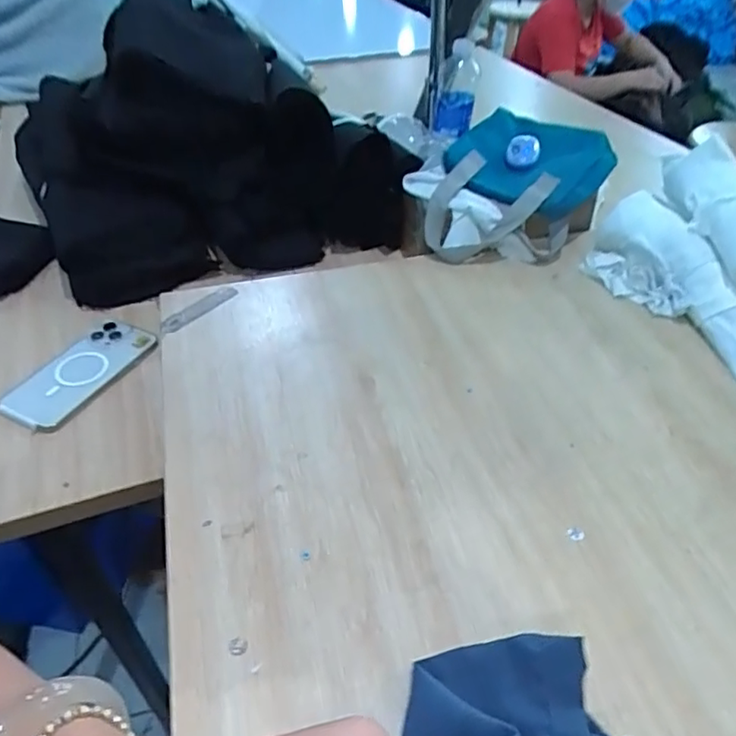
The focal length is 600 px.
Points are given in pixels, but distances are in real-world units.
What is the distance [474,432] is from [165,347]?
1.119 feet

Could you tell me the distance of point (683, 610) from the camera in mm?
411

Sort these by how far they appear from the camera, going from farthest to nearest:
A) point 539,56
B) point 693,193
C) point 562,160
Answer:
point 539,56 > point 562,160 > point 693,193

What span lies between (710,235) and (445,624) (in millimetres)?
507

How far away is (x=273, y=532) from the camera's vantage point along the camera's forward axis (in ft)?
1.513

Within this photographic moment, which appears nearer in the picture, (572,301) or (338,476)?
(338,476)

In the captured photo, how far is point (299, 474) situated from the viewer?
0.501 metres

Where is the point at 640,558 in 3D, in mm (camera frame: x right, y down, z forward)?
(199, 139, 438)

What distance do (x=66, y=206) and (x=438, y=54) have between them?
607mm

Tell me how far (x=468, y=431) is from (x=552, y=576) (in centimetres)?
14.8

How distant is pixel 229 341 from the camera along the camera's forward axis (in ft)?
2.080

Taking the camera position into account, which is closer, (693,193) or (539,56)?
(693,193)

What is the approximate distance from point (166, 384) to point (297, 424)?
0.560 feet

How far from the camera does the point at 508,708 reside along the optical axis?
1.131ft

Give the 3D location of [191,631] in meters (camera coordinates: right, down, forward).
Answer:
(-0.119, 0.178, 0.406)

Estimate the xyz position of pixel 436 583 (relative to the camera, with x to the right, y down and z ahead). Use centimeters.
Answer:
(4.9, 15.5, 43.2)

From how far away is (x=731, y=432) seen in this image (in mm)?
533

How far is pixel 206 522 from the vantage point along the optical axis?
467 millimetres

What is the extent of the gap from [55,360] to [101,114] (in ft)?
1.028

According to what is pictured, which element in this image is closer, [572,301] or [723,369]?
[723,369]

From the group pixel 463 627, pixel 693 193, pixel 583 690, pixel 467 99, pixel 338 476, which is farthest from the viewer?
pixel 467 99

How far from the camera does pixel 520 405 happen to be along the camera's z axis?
55.7 centimetres

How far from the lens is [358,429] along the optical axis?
1.753 ft
